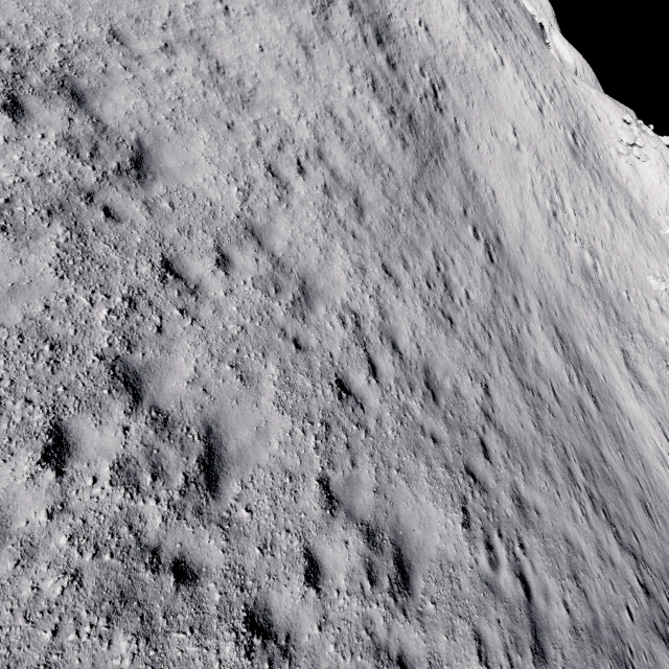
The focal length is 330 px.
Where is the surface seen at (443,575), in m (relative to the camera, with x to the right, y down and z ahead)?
(2.20, 4.85, 6.73)

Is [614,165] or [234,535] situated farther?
[614,165]

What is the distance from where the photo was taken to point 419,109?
14797 millimetres

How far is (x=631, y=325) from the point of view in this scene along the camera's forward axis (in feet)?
71.0

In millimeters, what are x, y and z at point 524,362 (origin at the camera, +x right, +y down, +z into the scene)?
(7085, 1035, 12492)

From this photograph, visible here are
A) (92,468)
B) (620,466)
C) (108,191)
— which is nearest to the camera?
(92,468)

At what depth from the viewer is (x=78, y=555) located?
4.04m

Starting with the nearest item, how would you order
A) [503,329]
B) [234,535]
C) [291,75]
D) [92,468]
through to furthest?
[92,468] < [234,535] < [291,75] < [503,329]

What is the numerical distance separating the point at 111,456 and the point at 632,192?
141ft

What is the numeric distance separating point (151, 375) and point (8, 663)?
332 centimetres

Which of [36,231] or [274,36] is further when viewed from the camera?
[274,36]

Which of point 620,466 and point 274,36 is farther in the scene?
point 620,466

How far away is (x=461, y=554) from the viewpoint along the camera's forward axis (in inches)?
283

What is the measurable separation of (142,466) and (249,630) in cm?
272

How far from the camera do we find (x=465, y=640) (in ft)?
21.0

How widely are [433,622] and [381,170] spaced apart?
40.0 ft

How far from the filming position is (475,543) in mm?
7523

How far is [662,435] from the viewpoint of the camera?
57.8 feet

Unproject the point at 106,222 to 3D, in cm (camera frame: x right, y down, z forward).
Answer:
(-397, -196, 582)

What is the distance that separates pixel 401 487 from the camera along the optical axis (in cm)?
705

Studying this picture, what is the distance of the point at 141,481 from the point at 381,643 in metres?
4.71

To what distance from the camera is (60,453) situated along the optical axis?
4324 mm

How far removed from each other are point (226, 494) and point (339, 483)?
2.12m
